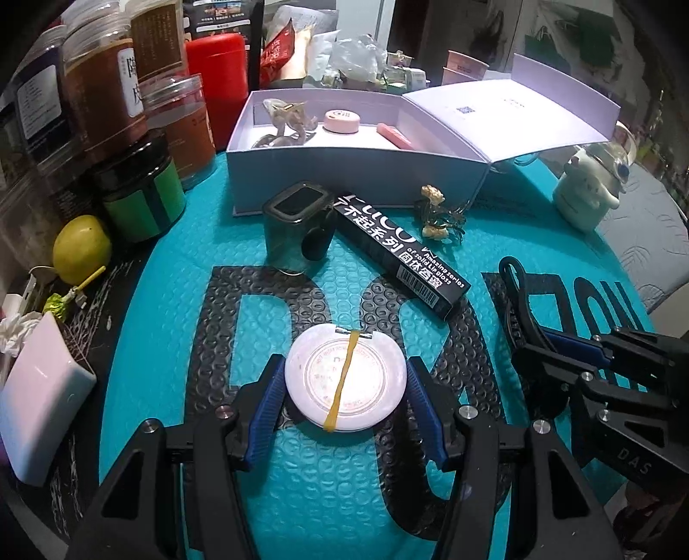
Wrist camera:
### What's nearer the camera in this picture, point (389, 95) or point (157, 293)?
Point (157, 293) is closer to the camera.

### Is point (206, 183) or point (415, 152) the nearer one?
Point (415, 152) sits closer.

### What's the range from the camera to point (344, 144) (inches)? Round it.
Point (344, 144) sits about 11 inches away.

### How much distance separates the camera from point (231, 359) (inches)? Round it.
About 5 inches from the camera.

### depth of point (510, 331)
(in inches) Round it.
6 inches, roughly.

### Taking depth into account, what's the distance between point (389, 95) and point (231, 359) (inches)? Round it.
Just about 16 inches.

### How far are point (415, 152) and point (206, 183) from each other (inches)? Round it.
Estimated: 8 inches.

